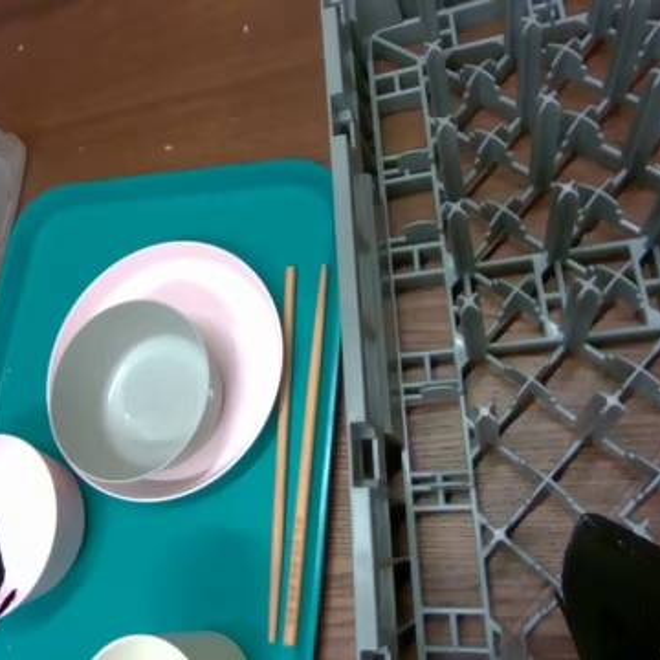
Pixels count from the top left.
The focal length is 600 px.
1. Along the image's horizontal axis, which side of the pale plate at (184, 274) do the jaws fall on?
right
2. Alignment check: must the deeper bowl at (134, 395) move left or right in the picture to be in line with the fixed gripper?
right
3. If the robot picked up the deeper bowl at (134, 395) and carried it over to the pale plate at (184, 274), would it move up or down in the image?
up
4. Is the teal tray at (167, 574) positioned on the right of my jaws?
No
